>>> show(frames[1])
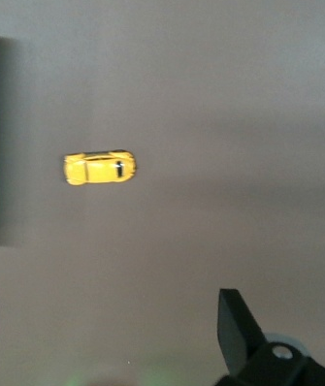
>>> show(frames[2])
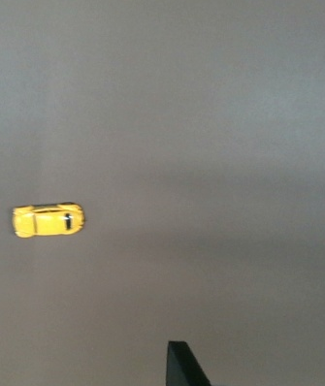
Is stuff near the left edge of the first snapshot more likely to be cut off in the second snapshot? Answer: yes
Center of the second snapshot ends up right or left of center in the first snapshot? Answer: right
